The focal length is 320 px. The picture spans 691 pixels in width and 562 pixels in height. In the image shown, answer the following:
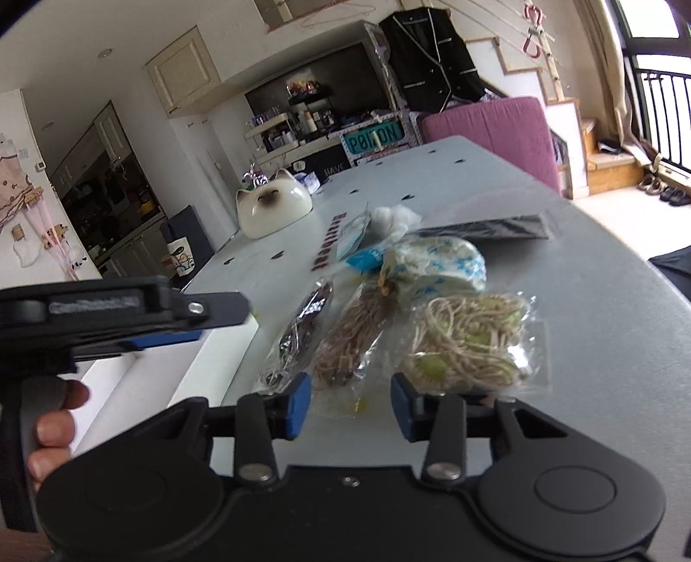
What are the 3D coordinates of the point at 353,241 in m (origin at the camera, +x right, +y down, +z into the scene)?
(0.002, -0.074, 0.401)

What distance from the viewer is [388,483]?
0.06 meters

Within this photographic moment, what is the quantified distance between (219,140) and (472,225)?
2521mm

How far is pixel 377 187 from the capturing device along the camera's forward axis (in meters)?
0.67

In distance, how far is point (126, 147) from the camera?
5.906 ft

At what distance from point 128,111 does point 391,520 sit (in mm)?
2671

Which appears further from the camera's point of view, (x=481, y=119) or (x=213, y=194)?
(x=213, y=194)

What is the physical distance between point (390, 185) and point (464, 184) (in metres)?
0.19

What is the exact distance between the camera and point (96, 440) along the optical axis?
0.26 metres

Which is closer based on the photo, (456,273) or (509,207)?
(456,273)

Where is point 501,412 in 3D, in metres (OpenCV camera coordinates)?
(0.045, 0.034, 0.085)

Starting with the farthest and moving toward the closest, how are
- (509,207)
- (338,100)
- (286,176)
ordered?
(338,100), (286,176), (509,207)

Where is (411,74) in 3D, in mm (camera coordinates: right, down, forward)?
(332, -1241, 1434)

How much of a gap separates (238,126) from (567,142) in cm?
237.8

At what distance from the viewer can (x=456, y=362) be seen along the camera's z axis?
17.7 centimetres

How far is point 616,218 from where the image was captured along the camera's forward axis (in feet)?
4.58

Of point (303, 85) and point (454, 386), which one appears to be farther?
point (303, 85)

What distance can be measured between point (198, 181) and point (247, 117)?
0.66m

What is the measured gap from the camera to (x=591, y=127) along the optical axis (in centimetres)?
164.2

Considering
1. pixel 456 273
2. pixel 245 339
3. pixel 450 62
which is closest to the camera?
pixel 456 273

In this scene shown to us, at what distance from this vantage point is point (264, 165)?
1.97m

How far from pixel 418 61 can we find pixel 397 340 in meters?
1.78

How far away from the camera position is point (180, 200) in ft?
6.63
